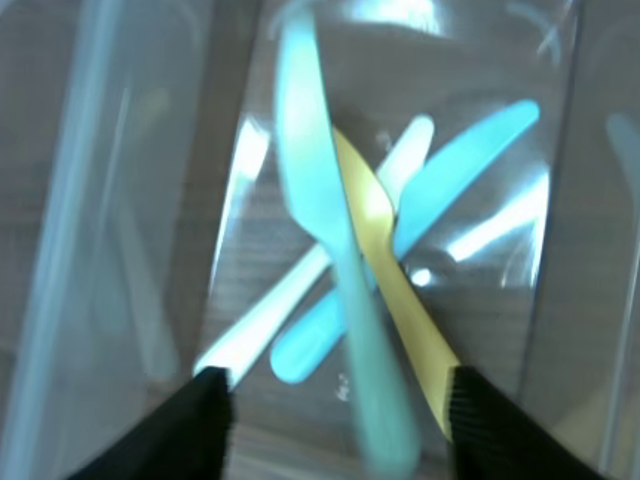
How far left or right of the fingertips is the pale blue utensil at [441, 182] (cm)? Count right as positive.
+5.0
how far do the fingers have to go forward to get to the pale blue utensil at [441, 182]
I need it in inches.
5.6
